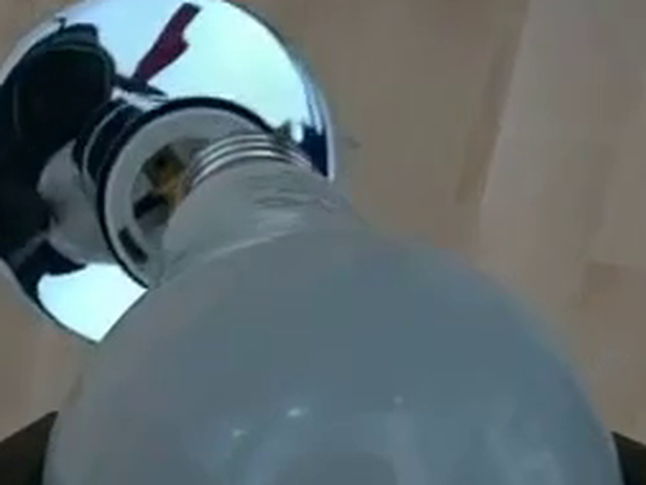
distance camera pixel (266, 338)
[centimetres] 7.3 centimetres.
distance camera pixel (430, 54)
[centimetres] 25.2 centimetres.
distance camera pixel (65, 468)
[centimetres] 7.5 centimetres.
distance camera pixel (552, 88)
[centimetres] 26.5 centimetres.
distance camera pixel (231, 100)
[centimetres] 22.8 centimetres.
